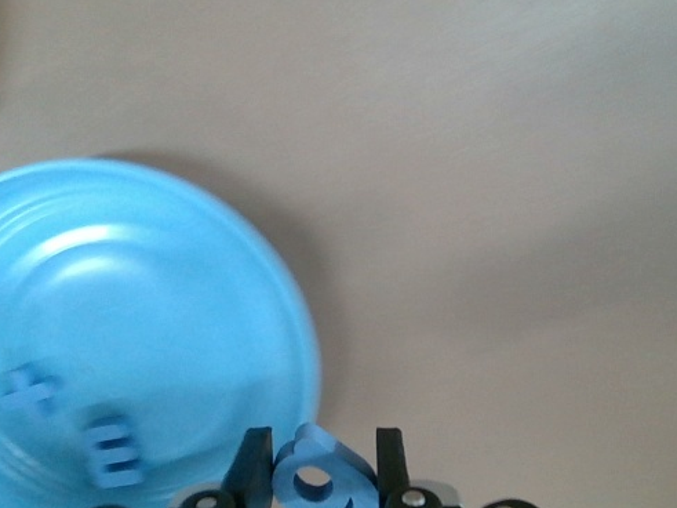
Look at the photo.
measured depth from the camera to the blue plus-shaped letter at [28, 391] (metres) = 0.272
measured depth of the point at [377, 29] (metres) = 0.244
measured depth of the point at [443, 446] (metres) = 0.288
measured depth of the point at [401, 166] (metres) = 0.257
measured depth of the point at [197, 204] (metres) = 0.242
